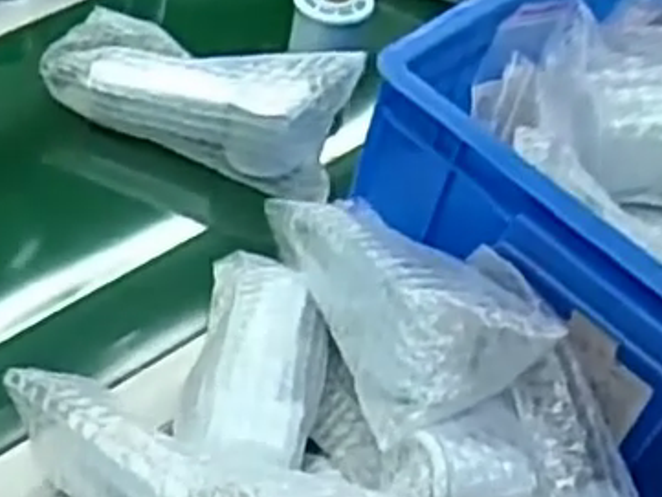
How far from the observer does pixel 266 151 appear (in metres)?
0.738

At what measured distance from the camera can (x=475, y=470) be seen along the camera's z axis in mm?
530

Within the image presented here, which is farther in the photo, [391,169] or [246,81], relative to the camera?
[246,81]

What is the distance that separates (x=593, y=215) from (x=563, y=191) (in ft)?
0.069

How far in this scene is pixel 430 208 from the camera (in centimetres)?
64.9

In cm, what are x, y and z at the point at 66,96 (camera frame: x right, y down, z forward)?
(-18.4, -10.7, 75.7)

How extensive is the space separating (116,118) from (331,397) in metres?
0.261

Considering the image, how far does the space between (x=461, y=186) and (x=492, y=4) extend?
4.62 inches

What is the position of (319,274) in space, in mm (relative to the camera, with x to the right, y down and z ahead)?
(-7, 15, 659)

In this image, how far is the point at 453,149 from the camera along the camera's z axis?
23.75 inches

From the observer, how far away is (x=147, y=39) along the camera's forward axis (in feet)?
2.559

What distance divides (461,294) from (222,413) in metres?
0.135

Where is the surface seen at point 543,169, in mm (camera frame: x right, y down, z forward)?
(108, -40, 604)

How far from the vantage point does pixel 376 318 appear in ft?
1.940

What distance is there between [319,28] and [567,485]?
40.9 centimetres

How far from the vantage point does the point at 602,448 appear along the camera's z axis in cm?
57.7

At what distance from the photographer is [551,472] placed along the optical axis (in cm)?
56.3

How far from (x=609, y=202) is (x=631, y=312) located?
0.058 m

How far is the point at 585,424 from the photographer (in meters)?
0.578
